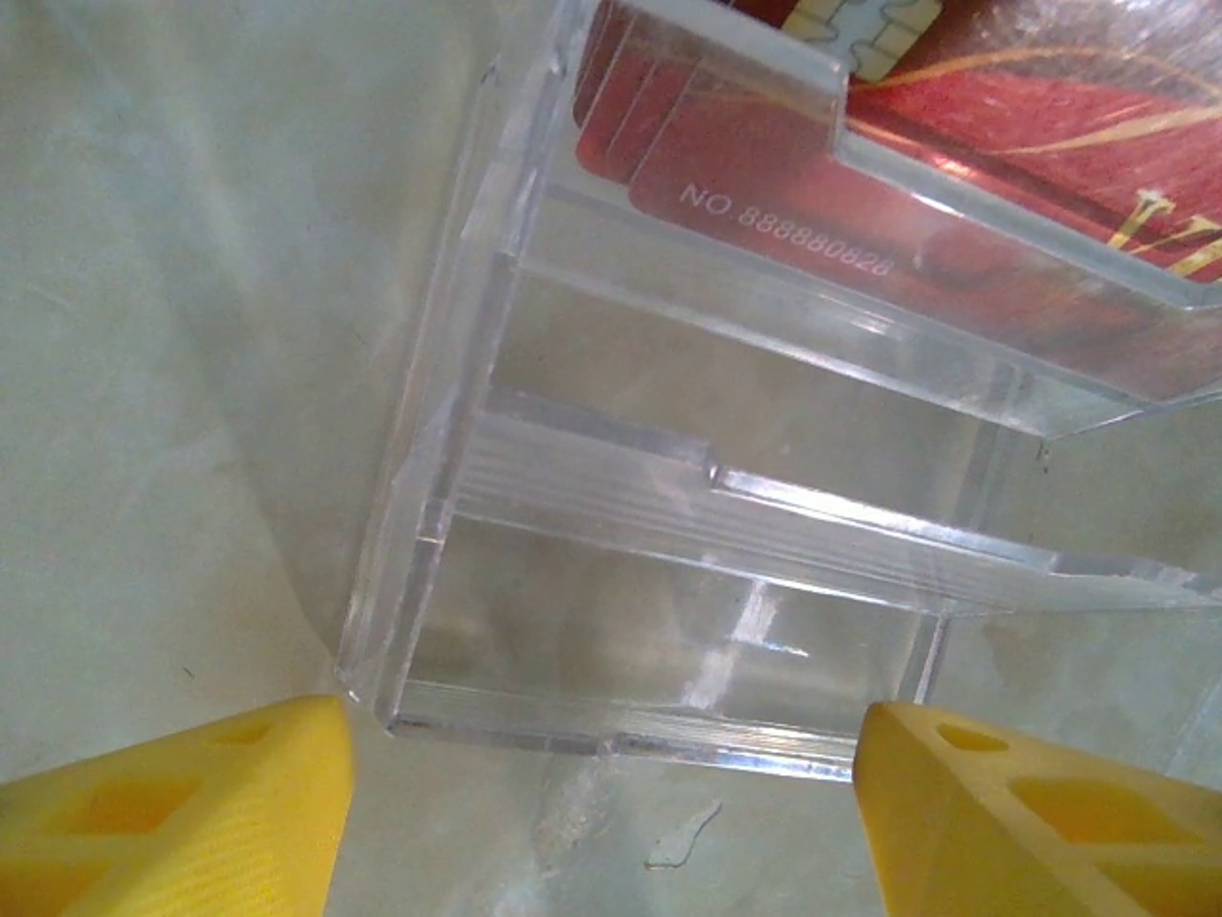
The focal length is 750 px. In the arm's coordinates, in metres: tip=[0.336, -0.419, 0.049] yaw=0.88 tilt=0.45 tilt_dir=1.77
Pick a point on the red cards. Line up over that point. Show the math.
Red cards: pixel (917, 211)
Going straight down, the gripper lands at: (550, 656)
Offset right in the image ≈ 0.028 m
Offset up in the image ≈ 0.062 m
Image right, in the arm's axes = (cos(yaw), sin(yaw)) = (cos(0.88), sin(0.88)) = (0.637, 0.771)
Image up, in the arm's axes = (-sin(yaw), cos(yaw)) = (-0.771, 0.637)
Move = offset right × image right + offset up × image up = 0.028 × (0.637, 0.771) + 0.062 × (-0.771, 0.637) = (-0.030, 0.061) m
New position = tip + move = (0.336, -0.419) + (-0.030, 0.061) = (0.306, -0.358) m
Length of the move = √((-0.030)² + 0.061²) = 0.068 m
Lined up before the move (within 0.02 m)? 0.068 ≥ 0.02, so no
